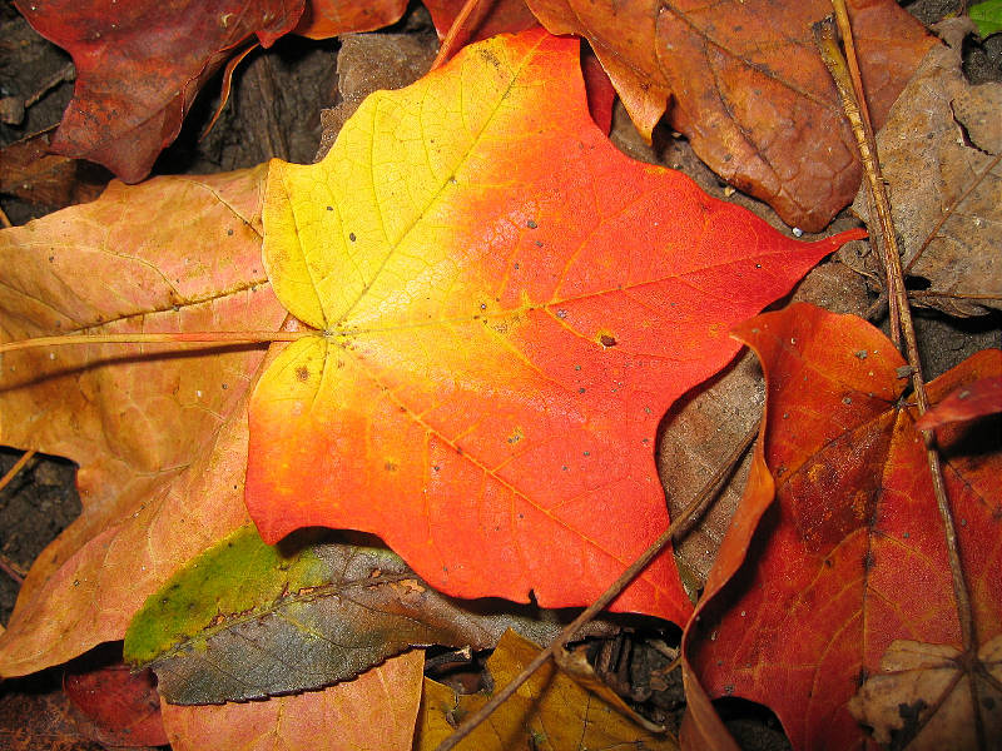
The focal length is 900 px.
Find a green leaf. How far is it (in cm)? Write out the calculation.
Location: (298, 620)
Edges: (125, 635), (554, 620)
Apparent span = sqrt((554 - 125)**2 + (635 - 620)**2) = 429 px
True span ~ 7.0 cm
Depth = focal length * true span / apparent span = 900 * 7.0 / 429 = 14.7 cm
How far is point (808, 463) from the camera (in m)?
0.132
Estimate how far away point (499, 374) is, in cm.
12.8
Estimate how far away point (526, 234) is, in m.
0.130
